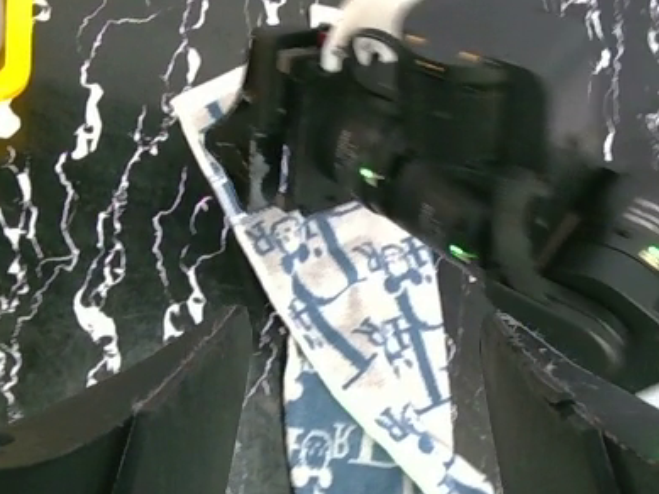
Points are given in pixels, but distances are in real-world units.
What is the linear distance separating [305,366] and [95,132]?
208 millimetres

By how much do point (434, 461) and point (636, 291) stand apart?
11.84 inches

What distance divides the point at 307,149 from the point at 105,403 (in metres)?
0.248

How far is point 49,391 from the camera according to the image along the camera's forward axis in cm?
39.7

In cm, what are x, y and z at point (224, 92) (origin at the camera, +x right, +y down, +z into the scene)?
(-7.4, -11.0, 47.4)

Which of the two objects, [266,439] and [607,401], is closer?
[607,401]

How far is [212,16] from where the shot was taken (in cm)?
48.3

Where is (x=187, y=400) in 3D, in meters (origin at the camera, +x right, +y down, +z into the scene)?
(-0.021, 0.023, 0.102)

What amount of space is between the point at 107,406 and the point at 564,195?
0.214 m

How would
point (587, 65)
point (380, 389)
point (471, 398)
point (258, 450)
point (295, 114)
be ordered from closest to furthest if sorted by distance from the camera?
point (587, 65)
point (295, 114)
point (258, 450)
point (380, 389)
point (471, 398)

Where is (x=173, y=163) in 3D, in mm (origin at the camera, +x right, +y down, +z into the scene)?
(-104, -57, 452)

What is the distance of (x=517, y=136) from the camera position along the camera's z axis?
0.230 metres

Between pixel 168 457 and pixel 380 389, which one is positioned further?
pixel 380 389

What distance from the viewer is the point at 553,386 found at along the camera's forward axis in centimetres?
9.6

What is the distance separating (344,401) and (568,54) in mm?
310

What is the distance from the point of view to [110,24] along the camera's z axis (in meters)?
0.451

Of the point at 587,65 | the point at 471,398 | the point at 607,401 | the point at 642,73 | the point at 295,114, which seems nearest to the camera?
the point at 607,401

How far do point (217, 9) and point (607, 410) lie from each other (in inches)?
18.12

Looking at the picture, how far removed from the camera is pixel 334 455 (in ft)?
1.515

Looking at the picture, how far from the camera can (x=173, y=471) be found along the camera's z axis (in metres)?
0.097

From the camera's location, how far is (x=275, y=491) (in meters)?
0.441

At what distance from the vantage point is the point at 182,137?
45.8cm

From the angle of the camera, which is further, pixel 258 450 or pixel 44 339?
pixel 258 450
